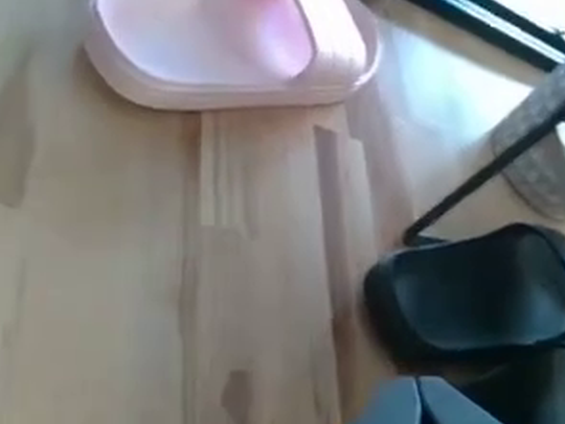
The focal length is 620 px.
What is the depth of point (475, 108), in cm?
63.6
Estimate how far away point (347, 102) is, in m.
0.518
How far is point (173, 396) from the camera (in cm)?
32.1
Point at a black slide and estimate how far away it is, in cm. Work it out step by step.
Position in the image: (477, 298)
Edges: (465, 241), (493, 359)
Size in the image = √((493 − 465)² + (359 − 241)²) = 121 px
Actual size ≈ 9.2 cm
Depth = focal length × actual size ÷ size in the image = 620 × 9.2 ÷ 121 = 47.1 cm
